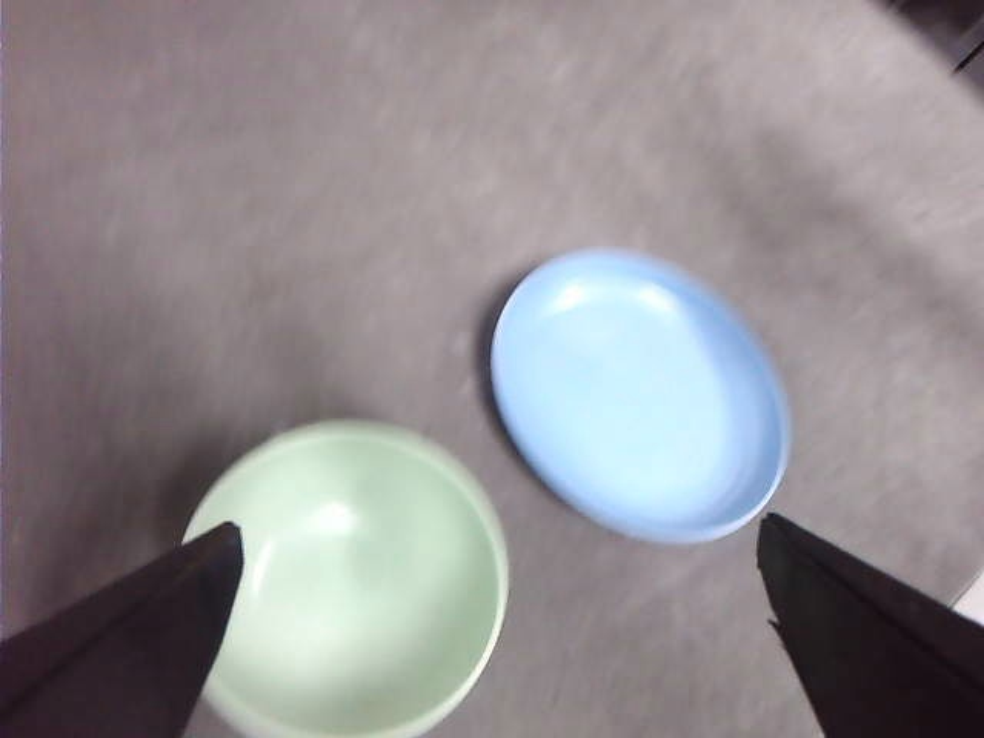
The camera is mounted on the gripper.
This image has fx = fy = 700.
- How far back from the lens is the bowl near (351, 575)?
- approximately 34.4 cm
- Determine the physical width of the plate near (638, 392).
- approximately 20.0 cm
